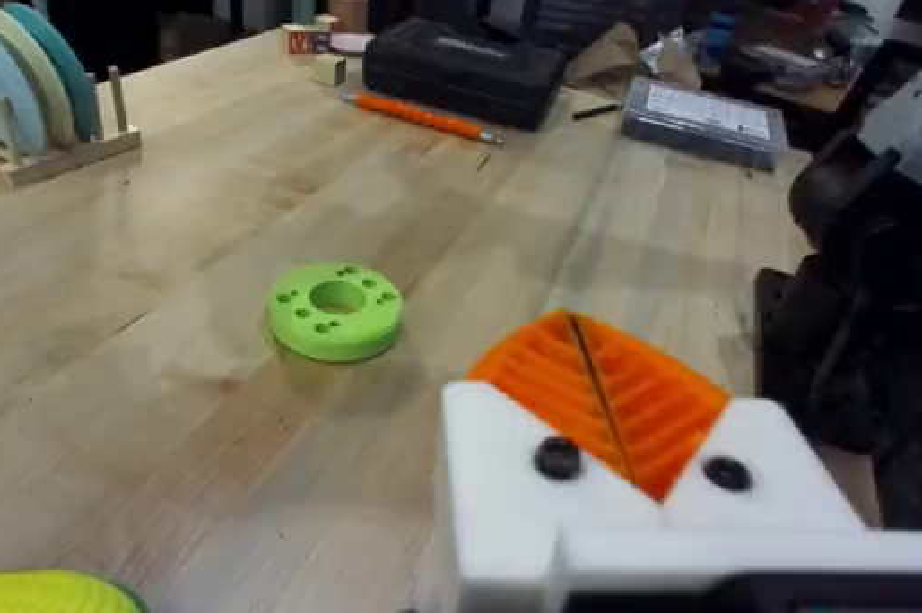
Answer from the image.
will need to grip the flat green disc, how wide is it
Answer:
87 mm
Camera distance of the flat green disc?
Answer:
446 mm
